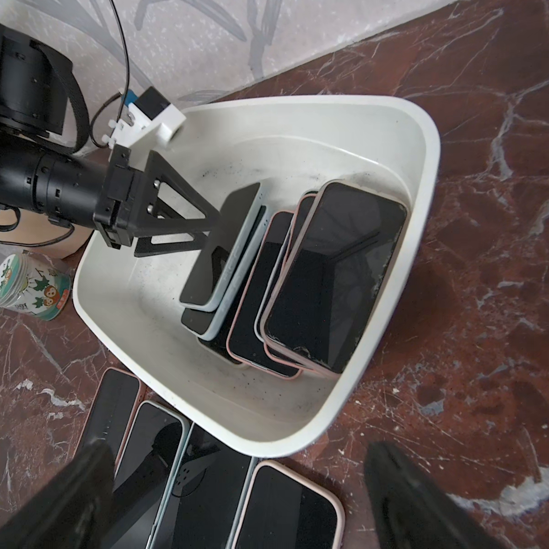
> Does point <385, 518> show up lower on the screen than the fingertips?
Yep.
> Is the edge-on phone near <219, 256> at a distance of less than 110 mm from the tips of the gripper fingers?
nope
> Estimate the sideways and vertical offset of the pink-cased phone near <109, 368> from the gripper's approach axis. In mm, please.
Move the gripper 168 mm to the left and 190 mm down.
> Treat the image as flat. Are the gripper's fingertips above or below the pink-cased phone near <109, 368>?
In the image, the gripper's fingertips are below the pink-cased phone near <109, 368>.
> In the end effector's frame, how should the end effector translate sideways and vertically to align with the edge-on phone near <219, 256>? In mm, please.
Aligning the claw with the edge-on phone near <219, 256> in the end effector's frame takes 22 mm to the left and 38 mm down.
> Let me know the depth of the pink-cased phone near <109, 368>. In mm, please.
The depth is 399 mm.
